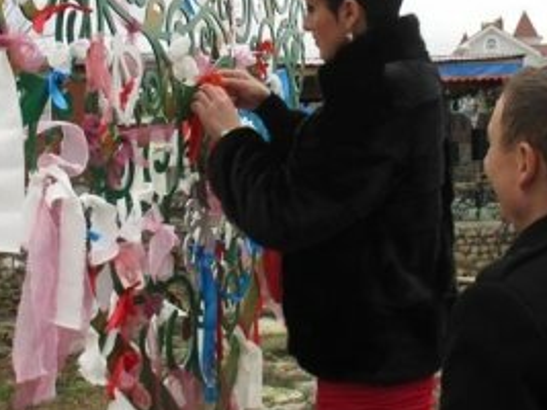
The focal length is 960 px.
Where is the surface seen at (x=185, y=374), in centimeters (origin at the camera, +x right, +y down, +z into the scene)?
(-20, 38, 222)

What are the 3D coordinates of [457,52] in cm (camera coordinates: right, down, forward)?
(717, -593, 3684)

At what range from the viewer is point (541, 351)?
113cm

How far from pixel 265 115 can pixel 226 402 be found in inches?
28.5

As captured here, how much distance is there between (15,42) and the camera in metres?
1.63

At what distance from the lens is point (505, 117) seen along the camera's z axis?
1305mm

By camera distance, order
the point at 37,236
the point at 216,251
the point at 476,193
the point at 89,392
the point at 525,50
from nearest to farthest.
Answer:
1. the point at 37,236
2. the point at 216,251
3. the point at 89,392
4. the point at 476,193
5. the point at 525,50

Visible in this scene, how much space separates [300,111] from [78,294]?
0.83 metres

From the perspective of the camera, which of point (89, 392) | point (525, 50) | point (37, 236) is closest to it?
point (37, 236)

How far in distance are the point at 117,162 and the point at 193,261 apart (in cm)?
40

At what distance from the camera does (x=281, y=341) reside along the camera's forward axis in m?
7.95

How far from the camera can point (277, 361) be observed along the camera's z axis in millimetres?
7077

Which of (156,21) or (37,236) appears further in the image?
(156,21)

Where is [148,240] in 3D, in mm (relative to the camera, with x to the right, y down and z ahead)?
(-264, 74, 2044)

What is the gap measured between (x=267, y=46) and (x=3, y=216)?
1340 mm

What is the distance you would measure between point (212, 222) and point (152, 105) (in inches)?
15.0

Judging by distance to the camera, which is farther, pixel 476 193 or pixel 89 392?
pixel 476 193

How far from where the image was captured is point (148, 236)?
2038 mm

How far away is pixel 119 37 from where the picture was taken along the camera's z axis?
1.92 m

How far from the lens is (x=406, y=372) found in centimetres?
195

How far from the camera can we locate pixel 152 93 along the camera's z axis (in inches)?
80.3

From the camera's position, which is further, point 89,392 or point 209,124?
point 89,392

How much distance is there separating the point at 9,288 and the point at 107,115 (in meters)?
8.16
